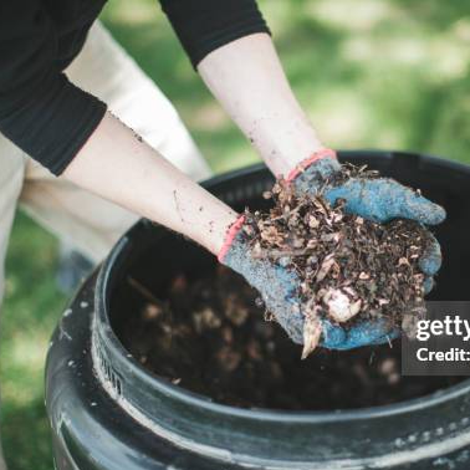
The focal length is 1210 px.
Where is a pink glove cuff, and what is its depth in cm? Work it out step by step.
Position in the image: (310, 163)
Endpoints: (286, 177), (331, 149)
Size in pixels = √((331 - 286)² + (177 - 149)²) = 53 px
Actual size ≈ 5.8 cm
Depth = focal length · actual size / size in pixels = 1210 · 5.8 / 53 = 132.4 cm
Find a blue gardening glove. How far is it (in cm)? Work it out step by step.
Position in the image: (290, 304)
Endpoints: (224, 250), (377, 343)
Size in pixels = √((377 - 224)² + (343 - 250)²) = 179 px
Actual size ≈ 18.2 cm
Depth = focal length · actual size / size in pixels = 1210 · 18.2 / 179 = 123.0 cm
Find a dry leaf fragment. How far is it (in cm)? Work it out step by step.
Position in the image: (311, 333)
Endpoints: (305, 358), (315, 312)
Size in pixels = √((315 - 305)² + (358 - 312)²) = 47 px
Actual size ≈ 4.6 cm
Depth = focal length · actual size / size in pixels = 1210 · 4.6 / 47 = 118.4 cm
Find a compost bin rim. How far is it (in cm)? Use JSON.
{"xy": [325, 415], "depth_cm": 110.3}
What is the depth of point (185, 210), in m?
1.257
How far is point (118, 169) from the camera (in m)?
1.257
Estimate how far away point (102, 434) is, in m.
1.193
